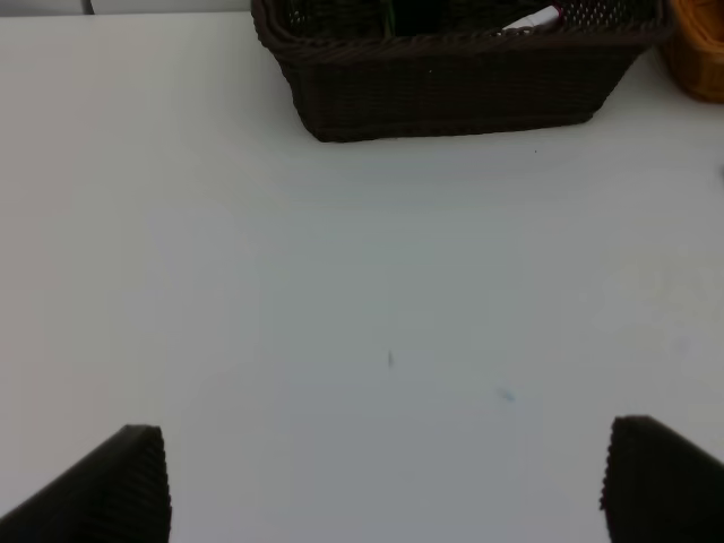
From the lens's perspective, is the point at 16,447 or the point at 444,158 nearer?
the point at 16,447

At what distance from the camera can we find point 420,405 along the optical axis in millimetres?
414

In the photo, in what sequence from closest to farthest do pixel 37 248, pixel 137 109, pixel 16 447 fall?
1. pixel 16 447
2. pixel 37 248
3. pixel 137 109

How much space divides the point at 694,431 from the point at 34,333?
405mm

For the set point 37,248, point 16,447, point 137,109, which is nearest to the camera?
point 16,447

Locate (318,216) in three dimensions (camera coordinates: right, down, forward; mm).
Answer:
(-36, -43, 495)

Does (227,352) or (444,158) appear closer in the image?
(227,352)

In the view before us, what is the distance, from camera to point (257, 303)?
0.449m

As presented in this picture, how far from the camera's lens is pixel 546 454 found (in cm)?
40.1

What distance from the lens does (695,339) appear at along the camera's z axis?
0.454m

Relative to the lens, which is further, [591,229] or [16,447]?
[591,229]

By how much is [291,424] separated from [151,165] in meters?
0.234

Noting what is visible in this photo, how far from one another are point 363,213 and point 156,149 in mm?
166

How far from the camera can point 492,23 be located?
61.2cm

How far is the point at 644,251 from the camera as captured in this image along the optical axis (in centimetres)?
49.5

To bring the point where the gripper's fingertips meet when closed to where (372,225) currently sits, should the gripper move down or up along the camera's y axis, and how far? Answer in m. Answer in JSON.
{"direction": "up", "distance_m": 0.066}

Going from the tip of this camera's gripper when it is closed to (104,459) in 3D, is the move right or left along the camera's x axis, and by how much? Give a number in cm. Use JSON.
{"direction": "left", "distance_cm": 4.3}

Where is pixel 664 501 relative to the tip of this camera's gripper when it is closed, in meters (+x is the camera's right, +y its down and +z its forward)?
(0.040, 0.003, -0.023)

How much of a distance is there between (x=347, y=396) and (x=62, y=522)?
331 mm

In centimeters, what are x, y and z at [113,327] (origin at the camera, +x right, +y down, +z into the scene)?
(-15.9, 3.2, 43.2)

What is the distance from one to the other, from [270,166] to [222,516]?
0.260 metres

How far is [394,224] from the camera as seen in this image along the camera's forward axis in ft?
1.626

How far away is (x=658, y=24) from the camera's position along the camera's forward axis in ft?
1.578

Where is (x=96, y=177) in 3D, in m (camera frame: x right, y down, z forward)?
(-0.198, -0.072, 0.504)

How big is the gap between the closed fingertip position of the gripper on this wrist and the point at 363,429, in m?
0.286

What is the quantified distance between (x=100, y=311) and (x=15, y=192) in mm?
125

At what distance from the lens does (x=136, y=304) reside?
44.3 centimetres
